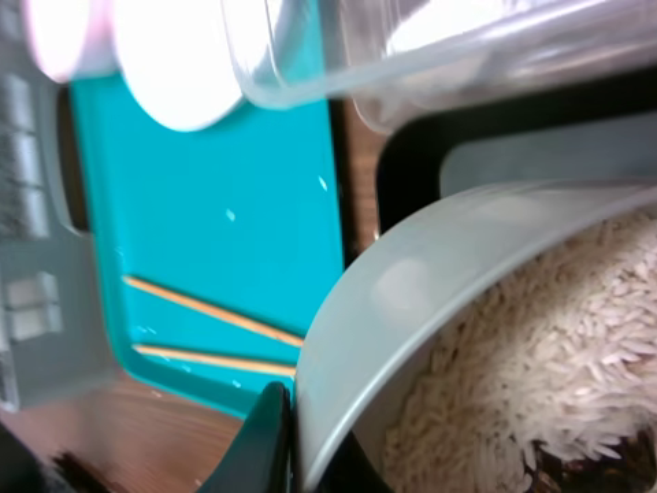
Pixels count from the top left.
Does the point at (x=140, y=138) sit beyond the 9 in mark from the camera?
Yes.
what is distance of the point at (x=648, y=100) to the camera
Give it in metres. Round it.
0.16 m.
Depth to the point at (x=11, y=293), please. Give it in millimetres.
393 mm.
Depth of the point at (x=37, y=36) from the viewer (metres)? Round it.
0.38 m.
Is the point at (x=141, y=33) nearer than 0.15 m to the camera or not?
No.
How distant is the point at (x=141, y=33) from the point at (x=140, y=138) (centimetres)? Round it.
9 cm.
